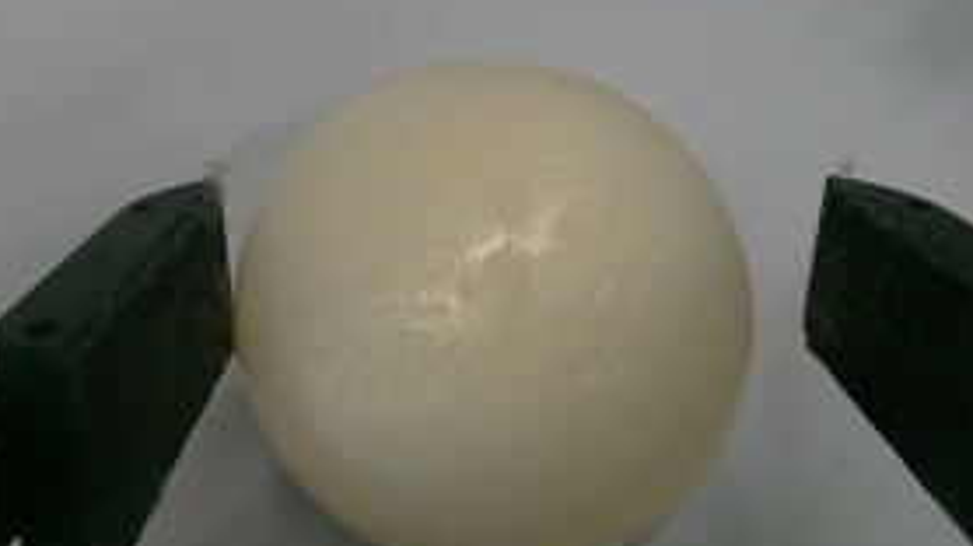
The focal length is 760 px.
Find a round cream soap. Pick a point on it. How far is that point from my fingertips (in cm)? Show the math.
Where the fingertips would meet: pixel (510, 222), depth ~ 11.2 cm
Round cream soap: pixel (495, 281), depth ~ 9.0 cm
Ahead = object depth - fingertip depth = 9.0 - 11.2 = -2.2 cm
Right of the fingertips ~ -0.4 cm
Down from the fingertips ~ 0.6 cm
Distance = sqrt(ahead**2 + right**2 + down**2) = sqrt((-2.2)**2 + (-0.4)**2 + 0.6**2) = 2.3 cm
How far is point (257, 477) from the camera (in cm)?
10.9
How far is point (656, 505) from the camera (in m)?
0.09
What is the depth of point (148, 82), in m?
0.14
